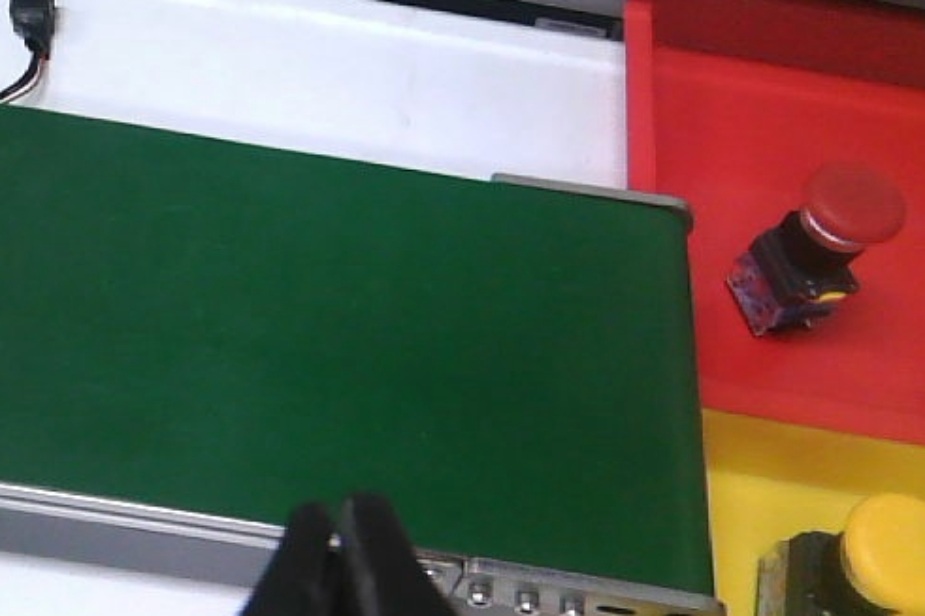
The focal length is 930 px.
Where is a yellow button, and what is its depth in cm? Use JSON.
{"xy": [895, 530], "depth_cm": 28.7}
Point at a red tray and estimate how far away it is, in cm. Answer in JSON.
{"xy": [758, 85], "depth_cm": 49.5}
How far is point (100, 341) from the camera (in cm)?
30.8
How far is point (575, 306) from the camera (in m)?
0.330
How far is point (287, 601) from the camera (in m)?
0.087
